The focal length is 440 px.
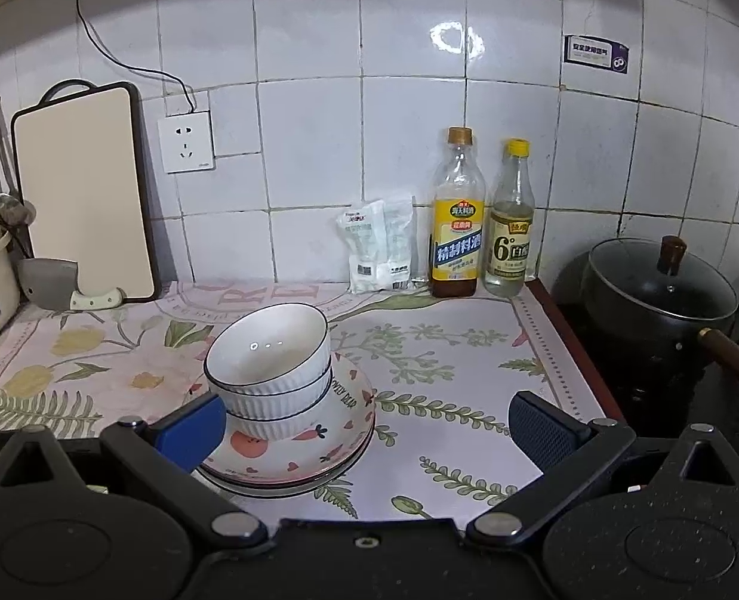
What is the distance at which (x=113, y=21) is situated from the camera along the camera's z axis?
1.649ft

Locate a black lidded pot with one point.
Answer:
(665, 300)

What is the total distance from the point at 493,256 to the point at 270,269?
0.366 m

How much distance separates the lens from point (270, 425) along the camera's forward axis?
370 millimetres

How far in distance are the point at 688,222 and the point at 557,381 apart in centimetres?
48.5

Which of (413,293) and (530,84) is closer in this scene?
(530,84)

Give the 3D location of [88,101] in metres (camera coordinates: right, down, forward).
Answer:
(-0.445, -0.315, 0.550)

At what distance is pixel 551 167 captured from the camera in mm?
650

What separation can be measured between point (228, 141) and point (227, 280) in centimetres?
24.4

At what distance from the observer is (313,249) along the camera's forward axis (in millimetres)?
722

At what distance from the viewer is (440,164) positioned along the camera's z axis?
2.132 ft

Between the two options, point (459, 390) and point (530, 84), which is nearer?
point (459, 390)

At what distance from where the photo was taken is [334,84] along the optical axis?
58.5cm

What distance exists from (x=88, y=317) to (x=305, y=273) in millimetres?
389

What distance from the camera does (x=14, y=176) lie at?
595 millimetres

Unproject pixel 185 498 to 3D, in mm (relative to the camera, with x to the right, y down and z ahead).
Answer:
(-30, 32, 63)

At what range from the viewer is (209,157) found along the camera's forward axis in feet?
2.068

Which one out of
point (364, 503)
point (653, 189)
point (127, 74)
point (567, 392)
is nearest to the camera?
point (364, 503)
